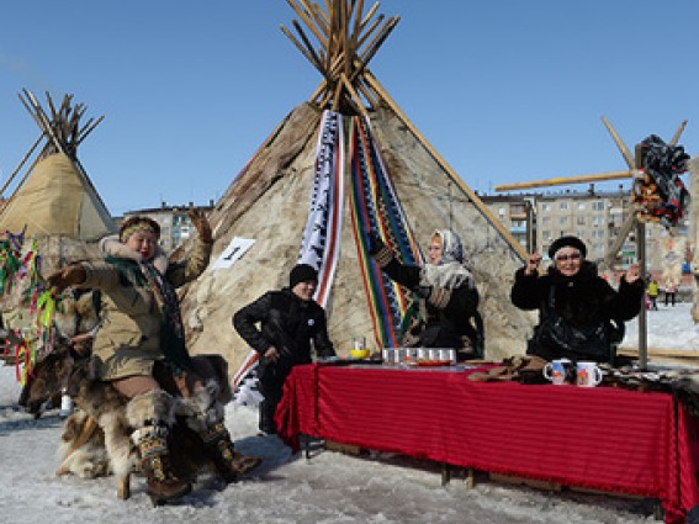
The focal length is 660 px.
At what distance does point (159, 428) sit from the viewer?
132 inches

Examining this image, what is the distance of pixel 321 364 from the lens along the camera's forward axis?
4325 millimetres

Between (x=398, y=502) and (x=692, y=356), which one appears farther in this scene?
(x=692, y=356)

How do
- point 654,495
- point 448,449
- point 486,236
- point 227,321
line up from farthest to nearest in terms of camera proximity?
1. point 486,236
2. point 227,321
3. point 448,449
4. point 654,495

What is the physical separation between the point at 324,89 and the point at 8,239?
14.2 feet

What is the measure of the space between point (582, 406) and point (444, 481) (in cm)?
101

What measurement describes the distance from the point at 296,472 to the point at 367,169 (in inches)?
175

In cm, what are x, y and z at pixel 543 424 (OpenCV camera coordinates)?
(92, 78, 320)

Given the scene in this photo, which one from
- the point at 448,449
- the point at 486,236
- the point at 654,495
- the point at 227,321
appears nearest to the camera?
the point at 654,495

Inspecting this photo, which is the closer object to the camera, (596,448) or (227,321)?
(596,448)

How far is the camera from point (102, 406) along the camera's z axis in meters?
3.49

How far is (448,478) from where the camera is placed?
12.3 feet

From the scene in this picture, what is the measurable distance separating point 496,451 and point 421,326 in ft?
5.67

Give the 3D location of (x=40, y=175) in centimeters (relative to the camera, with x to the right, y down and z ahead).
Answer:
(-638, -178, 1335)

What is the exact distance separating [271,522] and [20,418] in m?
3.67

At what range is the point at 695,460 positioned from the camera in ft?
10.0

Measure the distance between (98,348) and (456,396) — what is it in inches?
77.8

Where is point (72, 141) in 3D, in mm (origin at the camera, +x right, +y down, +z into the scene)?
(-6192, -2698, 14481)

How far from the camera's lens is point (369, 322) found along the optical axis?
22.0 ft

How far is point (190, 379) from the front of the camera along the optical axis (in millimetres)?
3740

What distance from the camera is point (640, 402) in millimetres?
2958

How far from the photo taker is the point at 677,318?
17.0m

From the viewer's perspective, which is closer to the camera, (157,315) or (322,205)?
(157,315)
